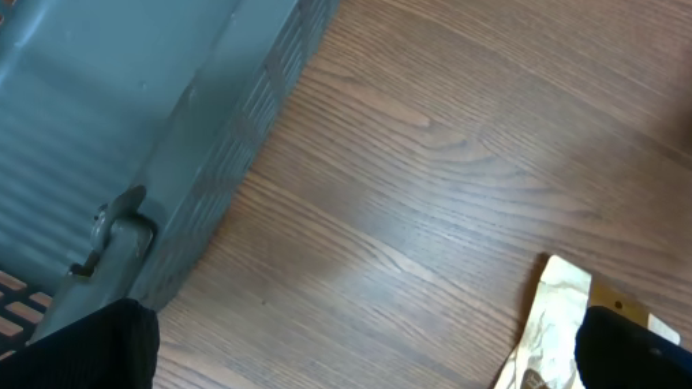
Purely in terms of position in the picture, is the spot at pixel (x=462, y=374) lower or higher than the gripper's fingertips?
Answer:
Lower.
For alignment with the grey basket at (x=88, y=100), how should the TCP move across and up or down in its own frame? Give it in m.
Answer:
Left 0.25 m; down 0.05 m.
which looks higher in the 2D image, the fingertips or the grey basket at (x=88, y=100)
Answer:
The grey basket at (x=88, y=100).
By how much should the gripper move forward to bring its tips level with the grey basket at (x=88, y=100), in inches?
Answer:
Approx. 12 in.
